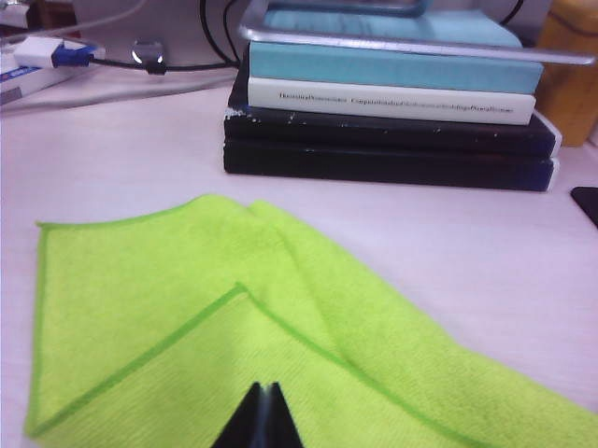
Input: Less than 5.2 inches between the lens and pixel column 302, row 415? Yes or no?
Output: no
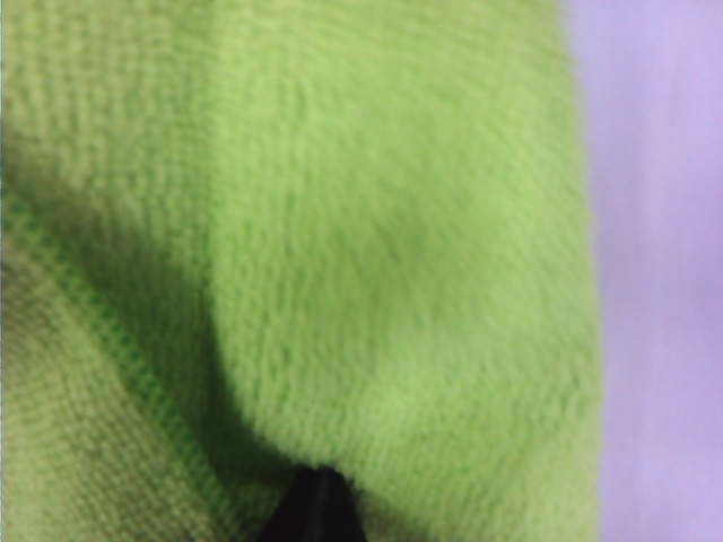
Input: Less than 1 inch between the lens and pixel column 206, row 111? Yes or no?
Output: no
